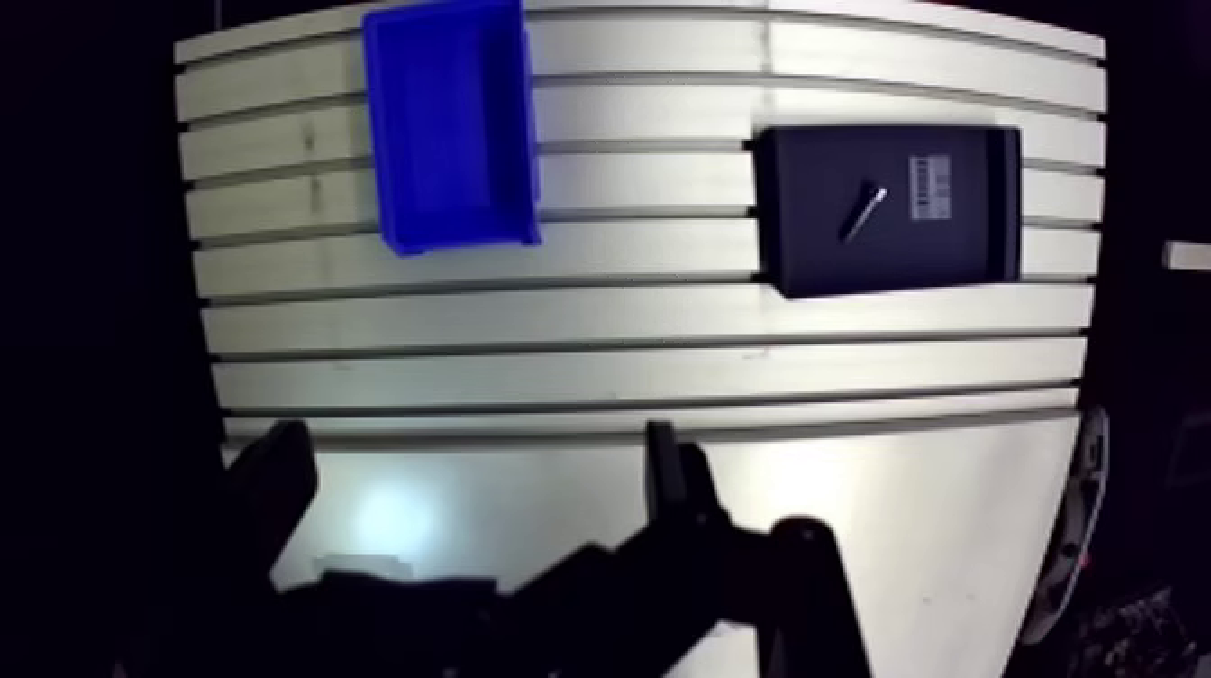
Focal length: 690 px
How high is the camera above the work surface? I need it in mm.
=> 507 mm
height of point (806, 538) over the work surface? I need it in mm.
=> 406 mm
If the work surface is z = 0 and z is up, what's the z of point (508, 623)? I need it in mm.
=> 432 mm
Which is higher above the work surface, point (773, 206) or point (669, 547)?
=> Point (669, 547)
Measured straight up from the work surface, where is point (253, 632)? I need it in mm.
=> 438 mm
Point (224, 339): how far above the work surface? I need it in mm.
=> 0 mm
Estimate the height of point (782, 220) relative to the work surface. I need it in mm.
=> 28 mm
